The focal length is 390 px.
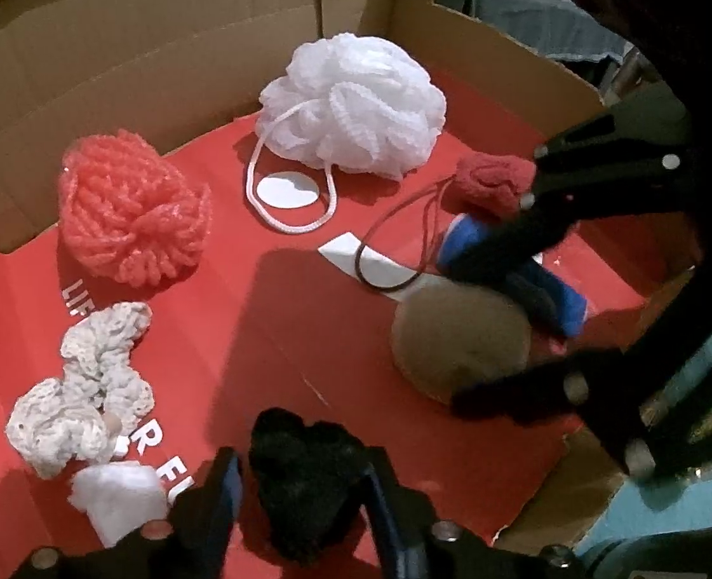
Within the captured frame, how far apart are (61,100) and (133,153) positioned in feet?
0.207

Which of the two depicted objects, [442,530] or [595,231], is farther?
[595,231]

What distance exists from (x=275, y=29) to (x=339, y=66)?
2.76 inches

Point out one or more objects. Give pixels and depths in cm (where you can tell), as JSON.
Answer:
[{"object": "coral net scrubber", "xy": [131, 217]}, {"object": "white bath pouf", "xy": [356, 108], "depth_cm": 16.8}, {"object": "black fuzzy ball", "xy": [305, 483], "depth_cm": 9.1}, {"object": "small white wad", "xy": [121, 496], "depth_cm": 9.1}]

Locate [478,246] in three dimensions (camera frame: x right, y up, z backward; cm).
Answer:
(4.7, 1.8, -14.5)

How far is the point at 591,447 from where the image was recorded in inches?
4.71

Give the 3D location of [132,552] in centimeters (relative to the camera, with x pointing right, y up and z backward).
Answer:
(-4.4, -5.2, -5.5)

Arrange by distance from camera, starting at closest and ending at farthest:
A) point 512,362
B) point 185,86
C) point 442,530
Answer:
point 442,530 < point 512,362 < point 185,86

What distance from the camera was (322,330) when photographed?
152 mm

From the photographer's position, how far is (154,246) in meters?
0.136

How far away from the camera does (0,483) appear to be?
0.080 metres

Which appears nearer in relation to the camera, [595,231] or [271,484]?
[271,484]

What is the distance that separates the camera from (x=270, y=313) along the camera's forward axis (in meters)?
0.153

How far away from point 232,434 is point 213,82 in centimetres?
19.3

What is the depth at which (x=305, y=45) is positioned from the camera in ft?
0.604

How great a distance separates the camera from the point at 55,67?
0.120 meters

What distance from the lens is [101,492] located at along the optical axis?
0.088m

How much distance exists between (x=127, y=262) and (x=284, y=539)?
0.115m
